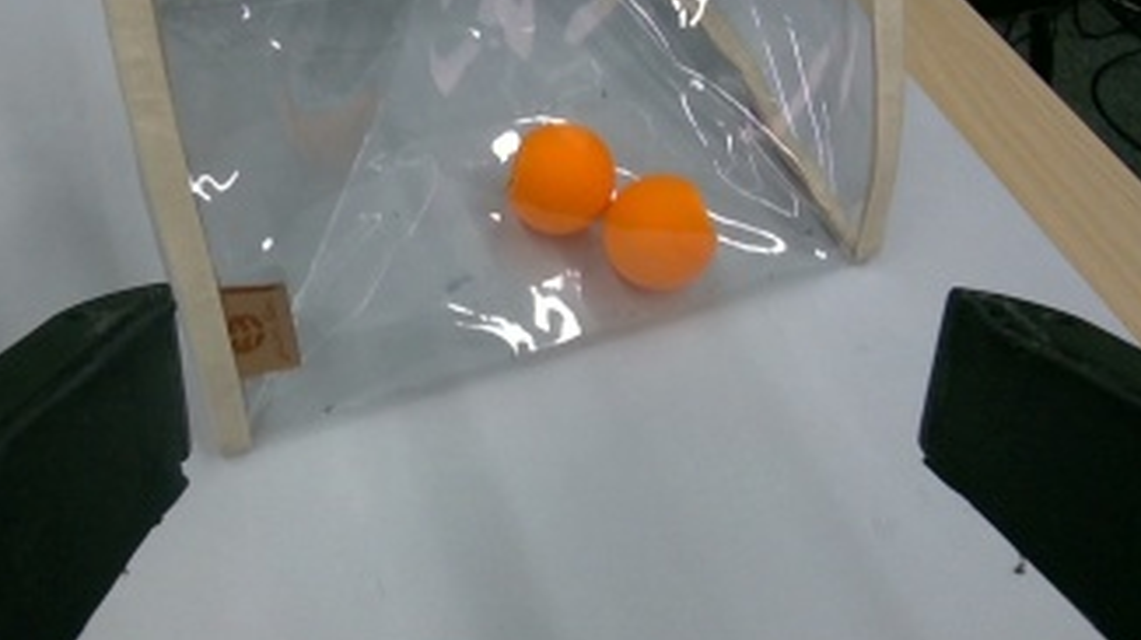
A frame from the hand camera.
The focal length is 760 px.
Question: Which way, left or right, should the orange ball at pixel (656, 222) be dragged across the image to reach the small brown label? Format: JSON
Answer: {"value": "left"}

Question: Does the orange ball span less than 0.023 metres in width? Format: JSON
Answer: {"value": false}

